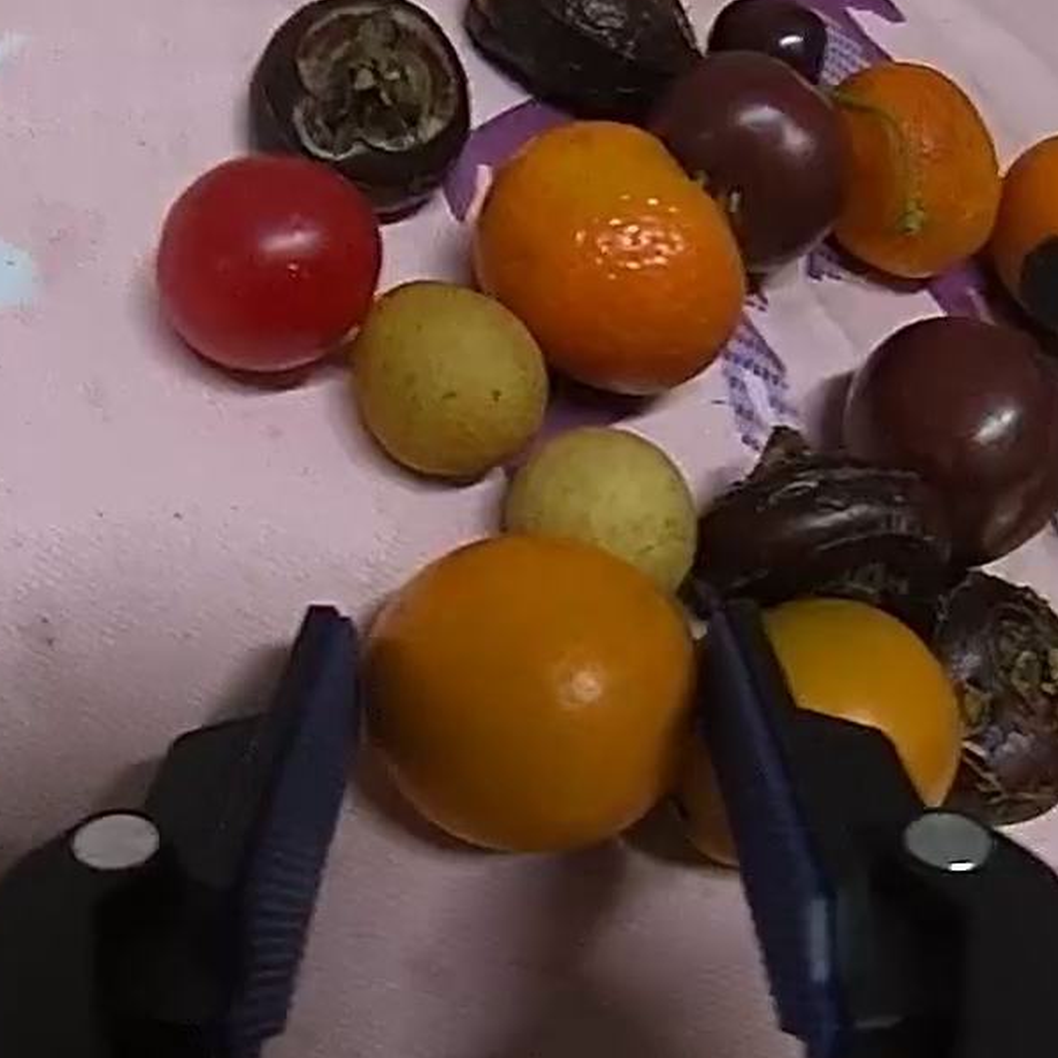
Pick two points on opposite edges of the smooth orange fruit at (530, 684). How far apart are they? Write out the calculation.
Actual size ~ 3.6 cm
Edges: (530, 533), (530, 853)
Size in the image = 853 - 533 = 320 px
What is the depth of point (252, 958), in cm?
6.8
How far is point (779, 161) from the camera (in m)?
0.179
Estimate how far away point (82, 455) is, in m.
0.135
